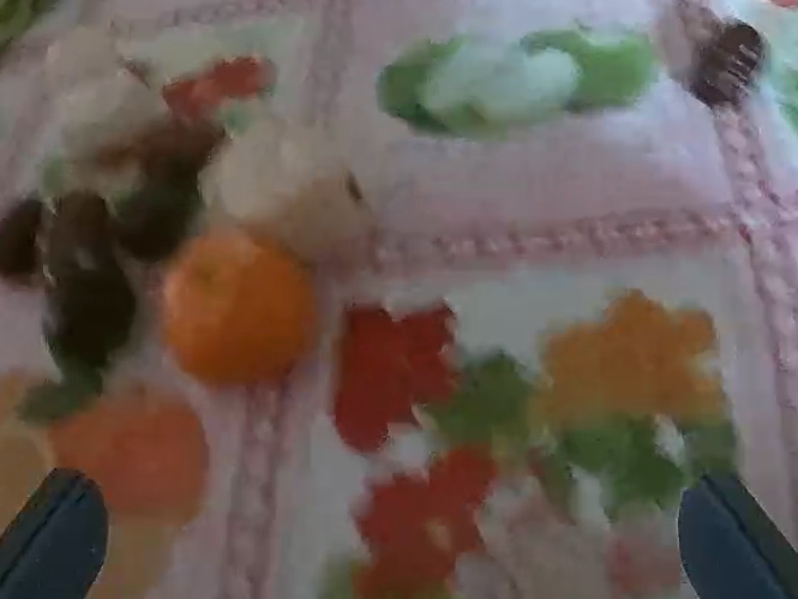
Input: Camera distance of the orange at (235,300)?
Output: around 15.9 cm
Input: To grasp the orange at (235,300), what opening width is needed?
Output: around 3.6 cm
